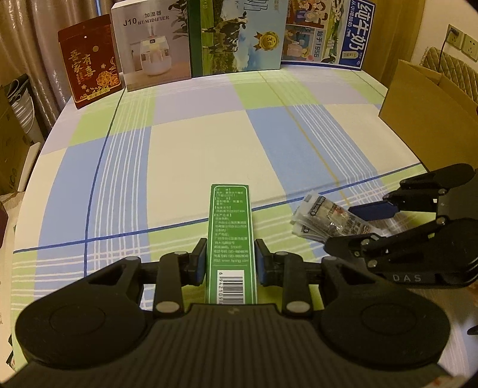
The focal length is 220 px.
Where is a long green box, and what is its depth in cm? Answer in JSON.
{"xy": [231, 226], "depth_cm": 14.7}
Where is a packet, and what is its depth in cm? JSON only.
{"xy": [322, 217], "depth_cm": 19.1}
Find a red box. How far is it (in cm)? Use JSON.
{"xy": [90, 68], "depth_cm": 31.3}
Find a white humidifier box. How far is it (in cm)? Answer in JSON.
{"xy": [152, 47], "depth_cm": 33.1}
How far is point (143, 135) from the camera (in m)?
0.295
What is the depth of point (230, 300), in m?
0.113
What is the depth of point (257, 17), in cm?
34.0
